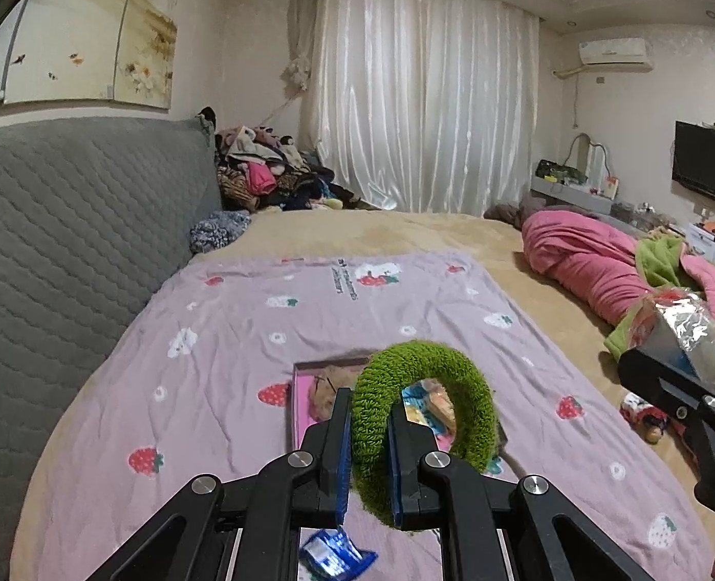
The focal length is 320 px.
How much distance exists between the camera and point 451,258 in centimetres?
107.3

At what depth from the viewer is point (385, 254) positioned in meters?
1.12

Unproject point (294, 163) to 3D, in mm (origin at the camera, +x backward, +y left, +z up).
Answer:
(-1976, 429, 859)

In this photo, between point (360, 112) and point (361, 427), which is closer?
point (361, 427)

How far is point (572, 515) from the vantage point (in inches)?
1.82

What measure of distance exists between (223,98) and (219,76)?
0.715 feet

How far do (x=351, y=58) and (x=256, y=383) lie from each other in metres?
2.63

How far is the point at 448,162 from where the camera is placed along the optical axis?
2.65 m

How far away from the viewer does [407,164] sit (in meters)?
2.56

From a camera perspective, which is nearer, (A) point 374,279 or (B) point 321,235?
(A) point 374,279

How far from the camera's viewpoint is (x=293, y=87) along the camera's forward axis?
2275 millimetres

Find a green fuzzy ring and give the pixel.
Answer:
(478, 406)

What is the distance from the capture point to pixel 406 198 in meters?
2.68

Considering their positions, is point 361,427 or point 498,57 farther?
point 498,57

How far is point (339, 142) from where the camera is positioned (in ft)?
7.88

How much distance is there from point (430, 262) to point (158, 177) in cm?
103.6

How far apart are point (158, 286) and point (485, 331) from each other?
0.98m

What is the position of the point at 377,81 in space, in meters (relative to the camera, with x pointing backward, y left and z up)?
(-2.221, -0.143, 1.752)
